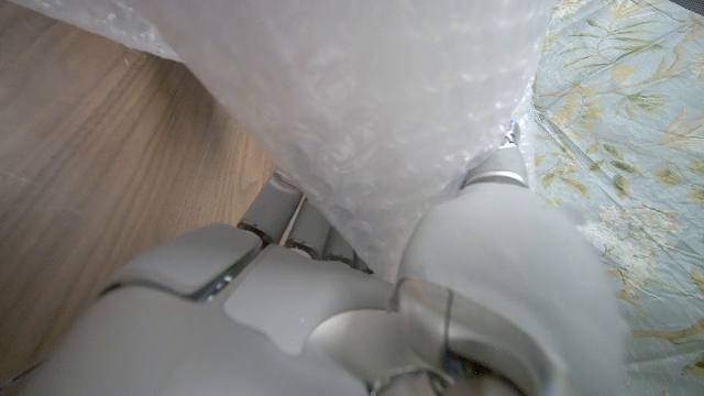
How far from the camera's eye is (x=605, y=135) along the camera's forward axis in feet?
1.575

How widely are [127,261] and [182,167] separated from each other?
0.315 ft

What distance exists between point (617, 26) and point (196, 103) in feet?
2.898

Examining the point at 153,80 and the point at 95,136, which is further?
the point at 153,80

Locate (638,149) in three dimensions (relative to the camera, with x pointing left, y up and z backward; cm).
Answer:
(-51.8, 9.8, -44.9)

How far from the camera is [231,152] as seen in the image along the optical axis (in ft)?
1.012

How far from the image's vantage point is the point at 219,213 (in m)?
0.255

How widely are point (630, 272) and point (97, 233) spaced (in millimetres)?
626

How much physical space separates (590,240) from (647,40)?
0.464 meters

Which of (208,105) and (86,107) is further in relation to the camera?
(208,105)

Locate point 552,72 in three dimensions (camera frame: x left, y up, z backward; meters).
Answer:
(-0.469, 0.297, -0.584)

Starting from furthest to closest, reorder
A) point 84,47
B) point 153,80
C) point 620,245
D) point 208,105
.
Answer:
point 620,245
point 208,105
point 153,80
point 84,47

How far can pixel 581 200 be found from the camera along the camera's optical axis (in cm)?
44.2

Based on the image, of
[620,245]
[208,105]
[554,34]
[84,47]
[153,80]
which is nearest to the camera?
[84,47]

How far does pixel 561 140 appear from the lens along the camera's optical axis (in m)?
0.509

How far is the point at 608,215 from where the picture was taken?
417mm

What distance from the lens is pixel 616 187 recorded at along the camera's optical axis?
17.10 inches

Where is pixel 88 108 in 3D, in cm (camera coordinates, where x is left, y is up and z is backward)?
(19.6, 6.7, -17.9)

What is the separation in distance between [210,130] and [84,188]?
0.145 m

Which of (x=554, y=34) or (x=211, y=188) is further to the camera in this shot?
(x=554, y=34)

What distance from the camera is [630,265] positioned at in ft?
1.228

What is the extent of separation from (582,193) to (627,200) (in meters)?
0.060

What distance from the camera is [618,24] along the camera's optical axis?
1.864ft
